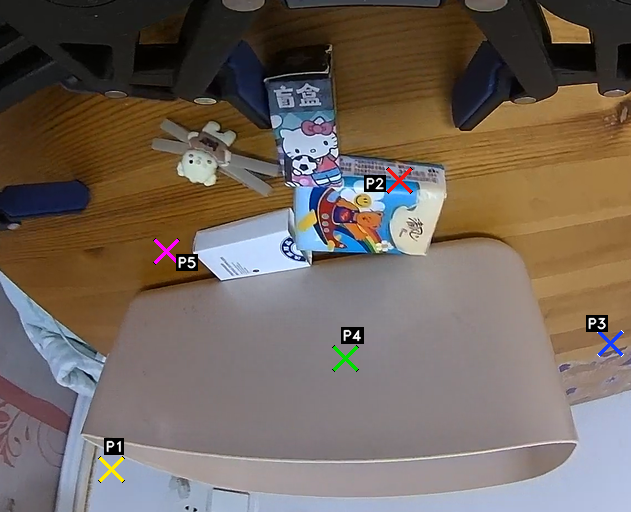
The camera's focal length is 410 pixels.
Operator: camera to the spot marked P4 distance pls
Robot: about 177 mm
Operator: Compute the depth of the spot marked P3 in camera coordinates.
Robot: about 319 mm
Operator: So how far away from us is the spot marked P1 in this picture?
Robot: about 673 mm
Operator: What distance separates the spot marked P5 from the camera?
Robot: about 250 mm
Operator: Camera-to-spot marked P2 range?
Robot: about 165 mm
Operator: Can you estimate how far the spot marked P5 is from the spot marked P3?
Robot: about 394 mm
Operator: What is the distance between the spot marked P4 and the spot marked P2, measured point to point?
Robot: about 80 mm
